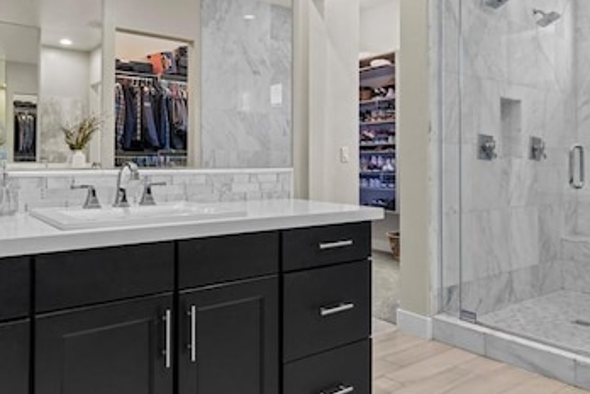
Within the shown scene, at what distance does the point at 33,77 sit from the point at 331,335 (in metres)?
1.50

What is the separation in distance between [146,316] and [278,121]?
4.67 feet

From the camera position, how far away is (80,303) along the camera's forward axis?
130 centimetres

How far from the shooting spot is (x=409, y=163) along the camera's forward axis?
10.6 feet

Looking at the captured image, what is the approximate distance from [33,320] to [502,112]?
305 cm

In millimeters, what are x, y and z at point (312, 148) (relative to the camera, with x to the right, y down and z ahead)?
(131, -399, 3928)

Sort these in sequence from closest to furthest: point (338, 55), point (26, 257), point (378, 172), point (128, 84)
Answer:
point (26, 257)
point (128, 84)
point (338, 55)
point (378, 172)

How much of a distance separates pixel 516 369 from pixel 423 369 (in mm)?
492

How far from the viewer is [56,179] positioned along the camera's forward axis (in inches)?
71.5

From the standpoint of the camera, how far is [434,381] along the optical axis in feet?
8.50

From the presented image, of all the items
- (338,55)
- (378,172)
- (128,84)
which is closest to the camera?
(128,84)

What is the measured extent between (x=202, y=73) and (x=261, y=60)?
0.38m

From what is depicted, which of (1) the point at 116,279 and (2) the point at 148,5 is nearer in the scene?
(1) the point at 116,279

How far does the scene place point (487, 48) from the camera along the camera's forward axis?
325 cm

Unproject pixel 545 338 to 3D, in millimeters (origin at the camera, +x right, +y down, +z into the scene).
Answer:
(1352, 758, 2842)

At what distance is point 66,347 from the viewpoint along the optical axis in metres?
1.28

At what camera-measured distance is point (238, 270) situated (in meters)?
1.63

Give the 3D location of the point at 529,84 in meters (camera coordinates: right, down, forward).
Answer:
(1.57, -0.77, 3.35)

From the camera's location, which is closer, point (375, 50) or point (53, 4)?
point (53, 4)

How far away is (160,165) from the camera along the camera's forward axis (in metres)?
2.13

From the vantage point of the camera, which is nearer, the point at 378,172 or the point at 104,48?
the point at 104,48

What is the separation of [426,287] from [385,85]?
3098mm

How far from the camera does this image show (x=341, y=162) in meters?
4.31
